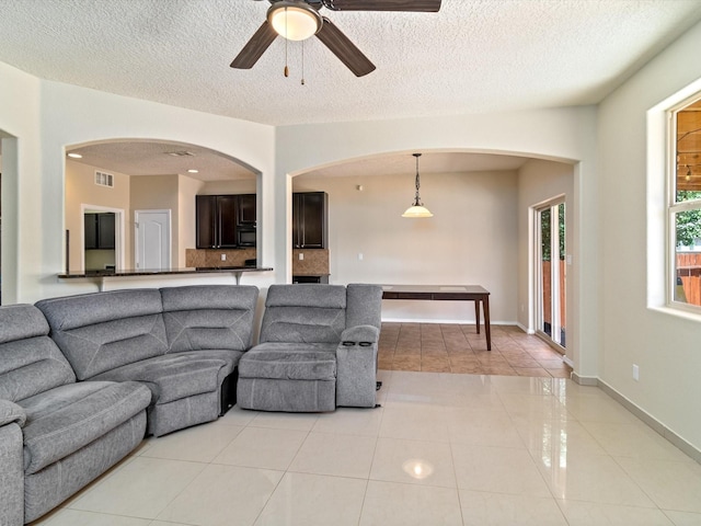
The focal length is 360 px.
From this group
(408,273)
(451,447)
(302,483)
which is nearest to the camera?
(302,483)

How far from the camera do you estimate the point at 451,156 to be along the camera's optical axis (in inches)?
194

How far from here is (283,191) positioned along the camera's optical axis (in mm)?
3961

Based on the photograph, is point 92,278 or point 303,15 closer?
point 303,15

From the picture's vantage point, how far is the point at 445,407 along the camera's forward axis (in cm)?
287

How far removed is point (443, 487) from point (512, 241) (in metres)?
4.86

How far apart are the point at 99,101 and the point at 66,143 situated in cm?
45

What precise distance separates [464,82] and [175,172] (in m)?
4.84

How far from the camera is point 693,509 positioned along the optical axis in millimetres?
1698

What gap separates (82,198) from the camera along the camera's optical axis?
17.2ft

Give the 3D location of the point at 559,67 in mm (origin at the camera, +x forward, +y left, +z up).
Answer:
(2605, -1526, 1430)

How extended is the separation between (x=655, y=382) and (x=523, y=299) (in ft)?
10.5

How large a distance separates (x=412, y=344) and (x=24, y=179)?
4285 mm

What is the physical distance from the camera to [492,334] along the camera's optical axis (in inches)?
207

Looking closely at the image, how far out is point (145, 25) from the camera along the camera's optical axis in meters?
2.12

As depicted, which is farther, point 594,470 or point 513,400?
point 513,400

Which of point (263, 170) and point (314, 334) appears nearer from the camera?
point (314, 334)

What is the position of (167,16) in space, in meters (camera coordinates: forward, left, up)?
(2.04, 1.05, 1.41)

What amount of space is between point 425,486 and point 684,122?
113 inches

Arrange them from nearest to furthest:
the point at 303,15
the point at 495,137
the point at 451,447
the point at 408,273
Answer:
the point at 303,15, the point at 451,447, the point at 495,137, the point at 408,273

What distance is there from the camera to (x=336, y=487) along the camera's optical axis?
187 cm

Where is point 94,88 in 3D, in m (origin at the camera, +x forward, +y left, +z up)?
(2.95, 2.12, 1.45)

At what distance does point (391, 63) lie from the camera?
254cm
